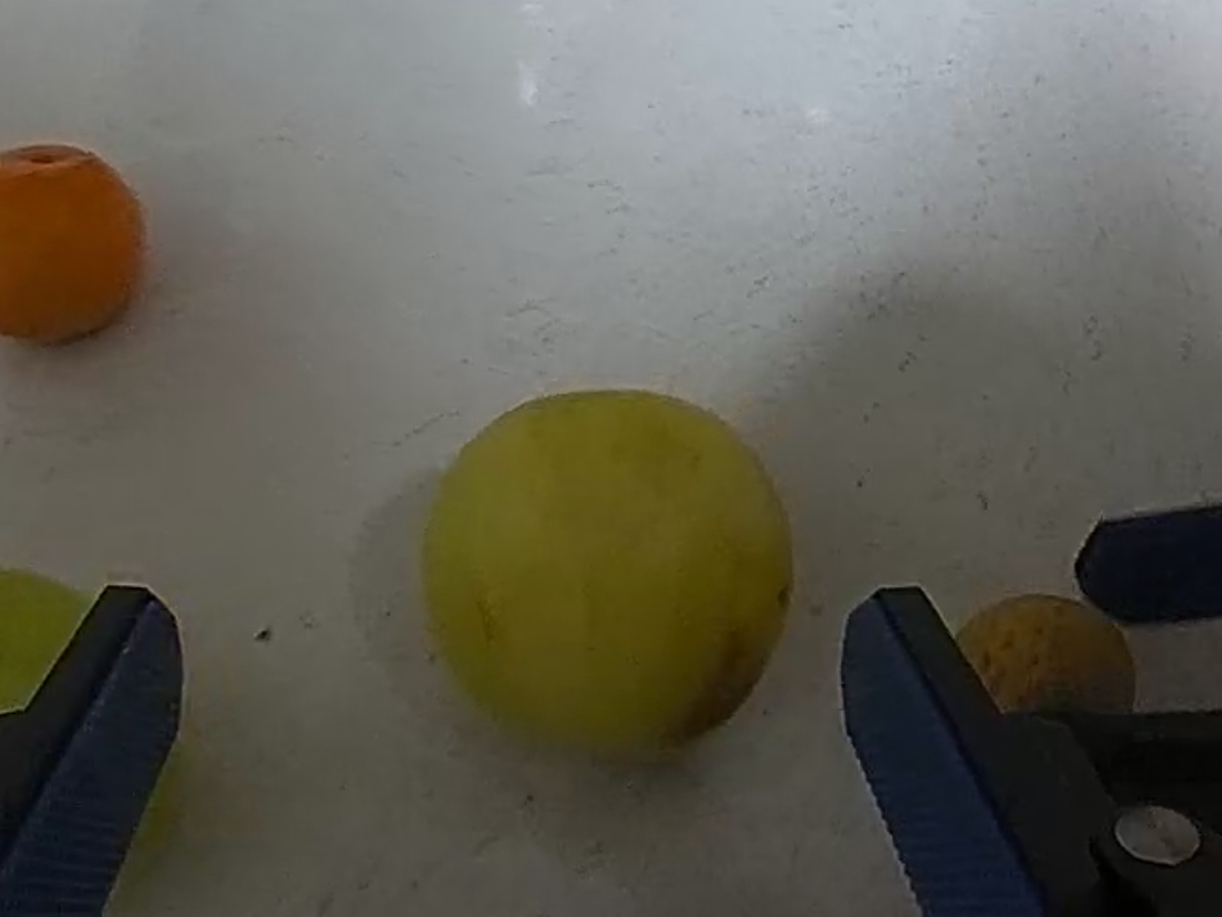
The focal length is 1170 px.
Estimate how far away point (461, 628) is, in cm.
14.2
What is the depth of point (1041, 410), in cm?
20.0
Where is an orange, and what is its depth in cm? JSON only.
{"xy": [36, 226], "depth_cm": 20.6}
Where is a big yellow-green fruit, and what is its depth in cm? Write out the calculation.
Pixel: (605, 542)
Opposite edges: (423, 572), (790, 572)
Apparent size = 790 − 423 = 367 px
Physical size ≈ 4.7 cm
Distance from the camera = focal length × physical size / apparent size = 1170 × 4.7 / 367 = 15.0 cm
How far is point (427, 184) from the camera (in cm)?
25.2
